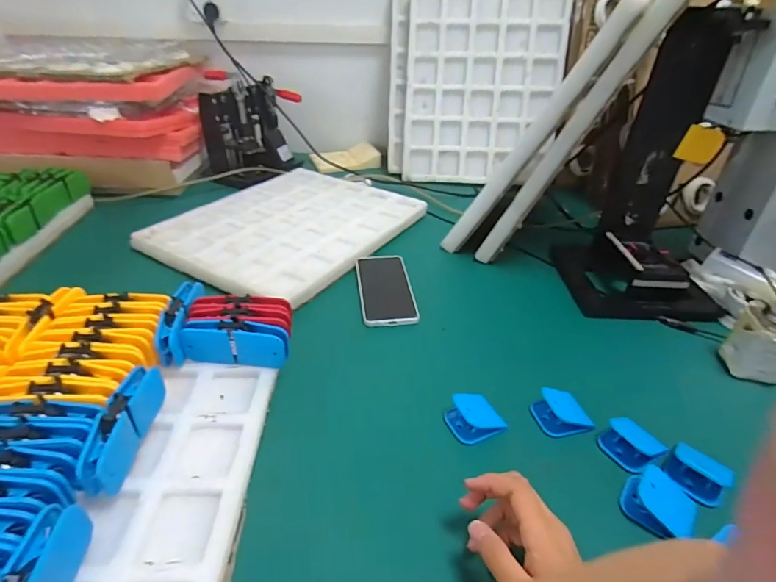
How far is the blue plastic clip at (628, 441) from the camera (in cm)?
42.8
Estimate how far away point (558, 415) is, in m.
0.439
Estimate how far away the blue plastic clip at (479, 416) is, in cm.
44.8
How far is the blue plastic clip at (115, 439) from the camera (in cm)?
37.3
